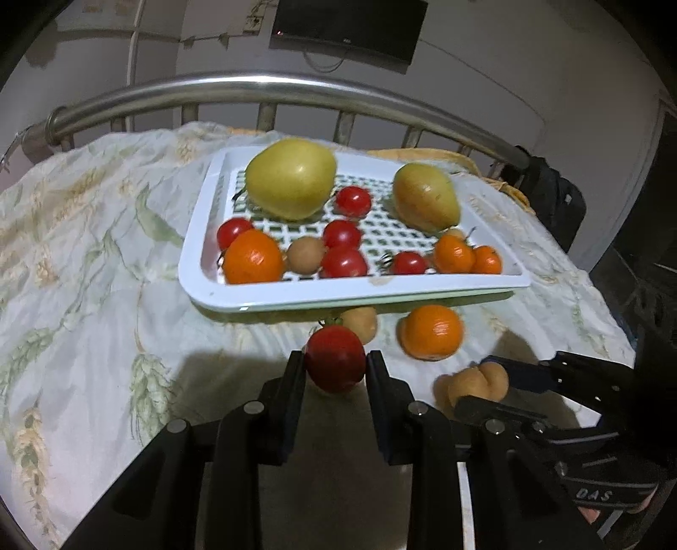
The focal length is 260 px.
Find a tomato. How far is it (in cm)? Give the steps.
Location: (334, 359)
Edges: (319, 329), (350, 388)
Size in the image = sqrt((350 - 319)^2 + (388 - 329)^2) = 67 px
Real size: about 3.1 cm
Depth = focal length * real size / size in the image = 260 * 3.1 / 67 = 12.0 cm
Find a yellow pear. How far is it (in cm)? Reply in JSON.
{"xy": [290, 178], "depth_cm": 17.9}
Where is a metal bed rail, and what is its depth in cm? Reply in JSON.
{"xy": [271, 90], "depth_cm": 31.0}
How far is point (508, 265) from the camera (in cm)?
24.2
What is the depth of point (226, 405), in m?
0.112
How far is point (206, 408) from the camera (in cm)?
10.8
